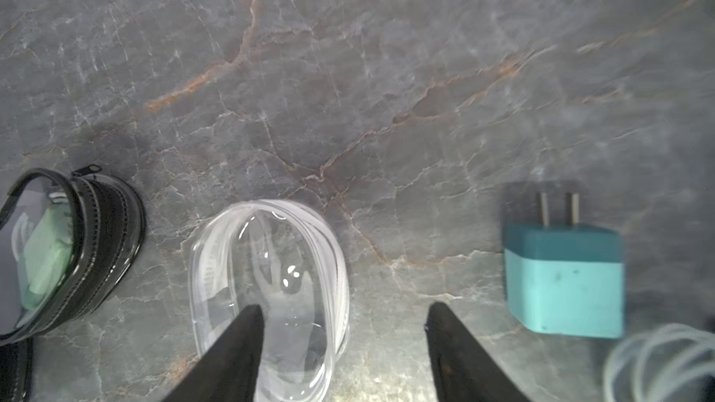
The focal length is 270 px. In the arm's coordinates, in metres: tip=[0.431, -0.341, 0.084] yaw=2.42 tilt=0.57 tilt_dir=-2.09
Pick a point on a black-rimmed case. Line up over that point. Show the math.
Black-rimmed case: at (50, 251)
Where the gripper would land: (353, 268)
Gap right in the picture ≈ -0.173 m
Gap up in the picture ≈ 0.012 m
Picture right, in the arm's axes = (cos(yaw), sin(yaw)) = (cos(2.42), sin(2.42)) = (-0.751, 0.661)
Picture up, in the arm's axes = (-sin(yaw), cos(yaw)) = (-0.661, -0.751)
Move = gap right * picture right + gap up * picture up = -0.173 * (-0.751, 0.661) + 0.012 * (-0.661, -0.751) = (0.122, -0.123) m
Goal = tip + move = (0.431, -0.341) + (0.122, -0.123) = (0.553, -0.464) m
Distance to move = sqrt(0.122^2 + (-0.123)^2) = 0.173 m
Lined up already (within 0.02 m)? 0.173 >= 0.02, so no
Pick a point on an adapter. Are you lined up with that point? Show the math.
Adapter: at (564, 276)
Where the gripper would land: (353, 268)
Gap right in the picture ≈ 0.099 m
Gap up in the picture ≈ 0.006 m (measured parallel to the ground, though from here the point appears below the landing spot)
Picture right, in the arm's axes = (cos(yaw), sin(yaw)) = (cos(2.42), sin(2.42)) = (-0.751, 0.661)
Picture up, in the arm's axes = (-sin(yaw), cos(yaw)) = (-0.661, -0.751)
Move = gap right * picture right + gap up * picture up = 0.099 * (-0.751, 0.661) + 0.006 * (-0.661, -0.751) = (-0.078, 0.061) m
Goal = tip + move = (0.431, -0.341) + (-0.078, 0.061) = (0.353, -0.280) m
Distance to move = sqrt((-0.078)^2 + 0.061^2) = 0.099 m
Lined up (within 0.02 m)? 0.099 >= 0.02, so no
